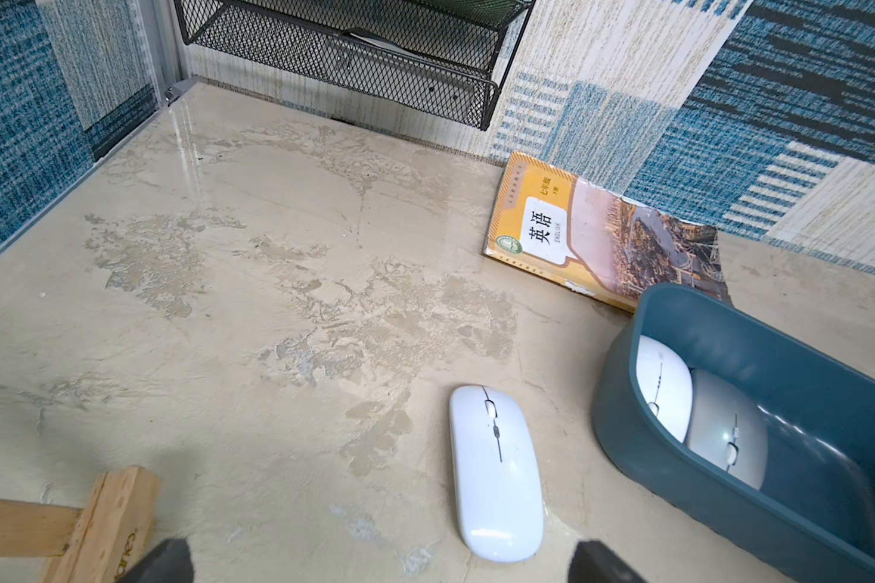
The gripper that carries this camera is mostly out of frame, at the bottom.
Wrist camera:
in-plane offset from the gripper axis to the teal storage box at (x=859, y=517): right 36.7cm, down 17.2cm
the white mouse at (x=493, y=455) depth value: 25.5cm
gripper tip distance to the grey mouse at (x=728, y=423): 33.9cm
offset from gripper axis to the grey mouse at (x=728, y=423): right 26.4cm, down 10.9cm
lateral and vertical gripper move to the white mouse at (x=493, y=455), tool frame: right 6.9cm, down 9.3cm
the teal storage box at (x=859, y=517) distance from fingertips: 43.3cm
